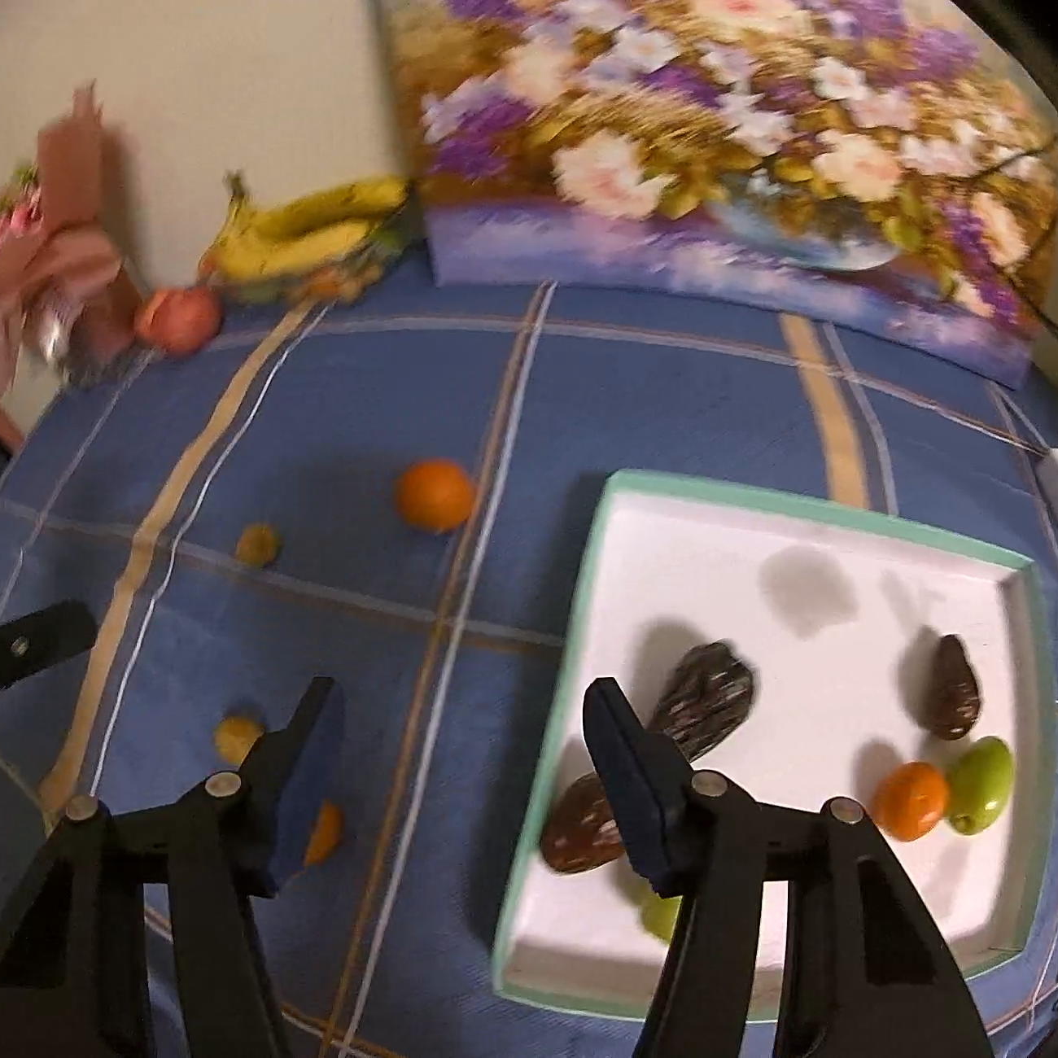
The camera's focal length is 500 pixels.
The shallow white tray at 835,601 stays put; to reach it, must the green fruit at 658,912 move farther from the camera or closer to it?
farther
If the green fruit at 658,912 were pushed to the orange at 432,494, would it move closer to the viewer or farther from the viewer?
farther
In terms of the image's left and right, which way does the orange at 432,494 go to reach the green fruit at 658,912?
right
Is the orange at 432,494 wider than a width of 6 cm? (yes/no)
no
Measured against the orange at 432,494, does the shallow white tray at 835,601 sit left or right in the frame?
right
